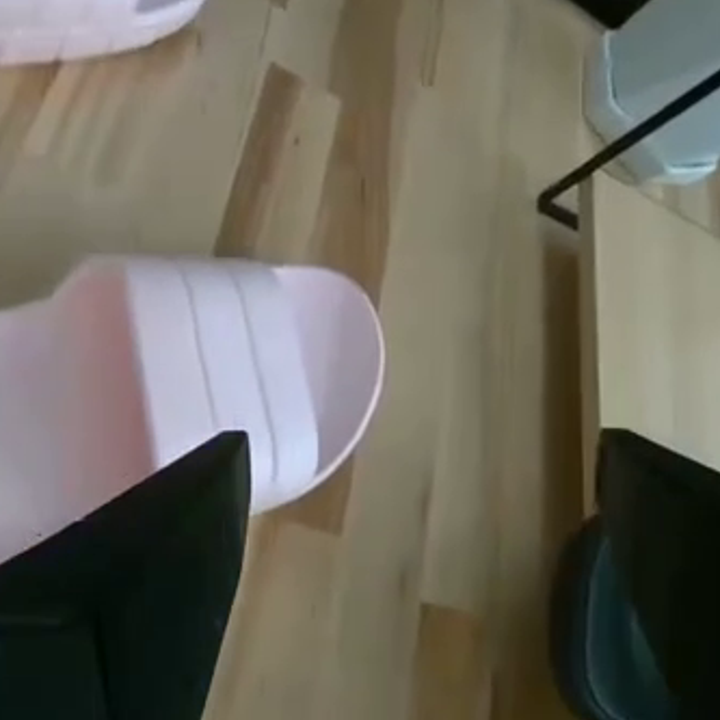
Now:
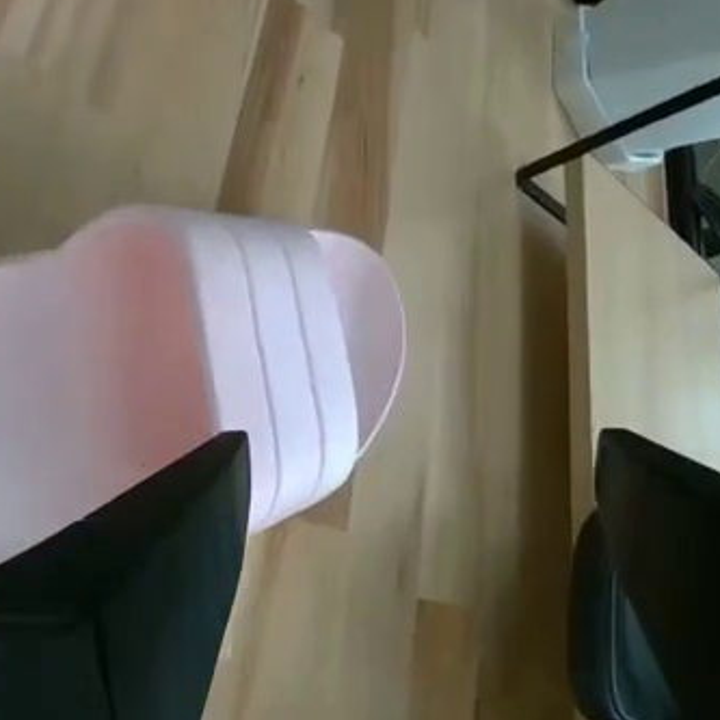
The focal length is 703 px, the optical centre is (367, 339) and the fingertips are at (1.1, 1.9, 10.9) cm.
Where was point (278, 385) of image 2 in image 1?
[224, 407]
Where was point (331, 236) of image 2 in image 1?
[308, 272]
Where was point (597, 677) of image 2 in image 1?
[574, 673]
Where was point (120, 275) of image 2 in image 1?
[94, 317]
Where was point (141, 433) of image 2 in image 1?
[115, 451]
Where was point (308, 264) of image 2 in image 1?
[262, 299]
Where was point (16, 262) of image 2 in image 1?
[10, 310]
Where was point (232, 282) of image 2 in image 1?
[175, 318]
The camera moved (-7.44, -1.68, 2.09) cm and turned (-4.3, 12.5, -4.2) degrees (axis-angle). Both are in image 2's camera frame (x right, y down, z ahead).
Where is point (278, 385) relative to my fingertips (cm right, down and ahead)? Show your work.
Same point in image 1: (224, 407)
Lens distortion: small
With the camera's turn undone = (224, 407) rotated by (4.3, -12.5, 4.2) degrees = (52, 340)
Disparity in x = 52 - 278 = -226 px
Pixels from centre = 52 - 367 = -315 px
Depth = (focal length * move right - pixels from centre * move ahead) / disparity = (703 * (-7.44) - (-315) * 2.09) / (-226) = (-5230.32 - (-658.35)) / (-226) = -4571.97 / (-226) = 20.2 cm
Right of the camera = (x - centre x) * depth / focal length = (278 - 367) * 20.2 / 703 = -2.6 cm
Down from the camera = (y - centre y) * depth / focal length = (385 - 339) * 20.2 / 703 = 1.3 cm
Offset = (right, down, depth) - fingertips = (-2.6, 1.3, 20.2) - (1.1, 1.9, 10.9) = (-3.7, -0.6, 9.3) cm
Between the fingers? no
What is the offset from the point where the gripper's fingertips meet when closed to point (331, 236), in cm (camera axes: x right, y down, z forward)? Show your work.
Same point in image 1: (308, 272)
Lens distortion: small
With the camera's turn undone = (308, 272) rotated by (4.3, -12.5, 4.2) degrees = (154, 204)
Disparity in x = 154 - 331 = -177 px
Pixels from centre = 154 - 367 = -213 px
Depth = (focal length * move right - pixels from centre * move ahead) / disparity = (703 * (-7.44) - (-213) * 2.09) / (-177) = (-5230.32 - (-445.17)) / (-177) = -4785.15 / (-177) = 27.0 cm
Right of the camera = (x - centre x) * depth / focal length = (331 - 367) * 27.0 / 703 = -1.4 cm
Down from the camera = (y - centre y) * depth / focal length = (236 - 339) * 27.0 / 703 = -4.0 cm
Offset = (right, down, depth) - fingertips = (-1.4, -4.0, 27.0) - (1.1, 1.9, 10.9) = (-2.5, -5.9, 16.1) cm
Between the fingers? no
